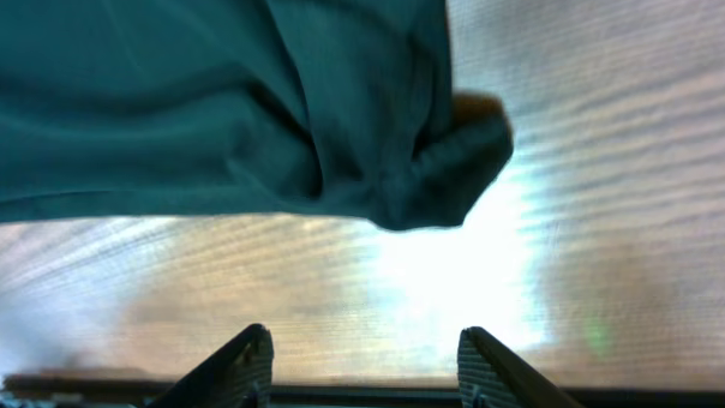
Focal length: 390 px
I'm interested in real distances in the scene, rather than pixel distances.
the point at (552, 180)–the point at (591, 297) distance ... 80mm.
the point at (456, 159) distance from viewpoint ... 160mm.
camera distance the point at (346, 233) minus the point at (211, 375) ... 154mm.
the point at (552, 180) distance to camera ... 175mm.
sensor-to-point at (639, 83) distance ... 144mm.
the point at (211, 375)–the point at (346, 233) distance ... 155mm.
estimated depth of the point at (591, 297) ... 209mm.
